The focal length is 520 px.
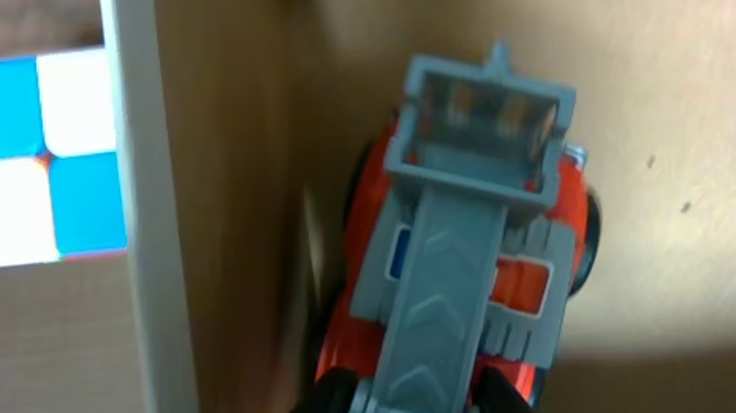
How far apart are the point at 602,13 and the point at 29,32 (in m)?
0.194

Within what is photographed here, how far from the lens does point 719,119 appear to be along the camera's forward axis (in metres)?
0.158

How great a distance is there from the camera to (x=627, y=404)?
0.524 ft

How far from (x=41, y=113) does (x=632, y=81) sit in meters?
0.169

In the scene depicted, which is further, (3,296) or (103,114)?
(3,296)

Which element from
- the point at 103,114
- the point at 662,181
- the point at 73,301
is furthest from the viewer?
the point at 73,301

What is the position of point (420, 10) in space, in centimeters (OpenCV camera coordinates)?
(1.7, -6.5, 16.9)

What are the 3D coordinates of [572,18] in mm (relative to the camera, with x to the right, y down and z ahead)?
(67, -61, 163)

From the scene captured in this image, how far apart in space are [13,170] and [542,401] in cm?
16.3

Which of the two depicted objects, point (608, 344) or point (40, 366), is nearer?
point (608, 344)

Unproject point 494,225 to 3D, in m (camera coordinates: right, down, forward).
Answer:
(0.020, 0.003, 0.080)

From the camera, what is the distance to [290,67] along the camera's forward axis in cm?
17.3

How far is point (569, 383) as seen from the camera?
162 mm

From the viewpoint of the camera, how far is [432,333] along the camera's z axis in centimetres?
7.7

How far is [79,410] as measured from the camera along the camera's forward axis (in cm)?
18.0

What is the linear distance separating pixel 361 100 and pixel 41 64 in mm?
87

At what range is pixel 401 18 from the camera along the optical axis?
0.170 meters

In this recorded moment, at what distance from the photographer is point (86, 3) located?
0.183 meters

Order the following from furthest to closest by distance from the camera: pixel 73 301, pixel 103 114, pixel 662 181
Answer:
pixel 73 301
pixel 662 181
pixel 103 114

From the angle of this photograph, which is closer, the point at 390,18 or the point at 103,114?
the point at 103,114

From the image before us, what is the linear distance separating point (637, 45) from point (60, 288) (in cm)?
20.9

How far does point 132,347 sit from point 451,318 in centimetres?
13.9

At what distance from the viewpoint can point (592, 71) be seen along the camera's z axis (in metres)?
0.162
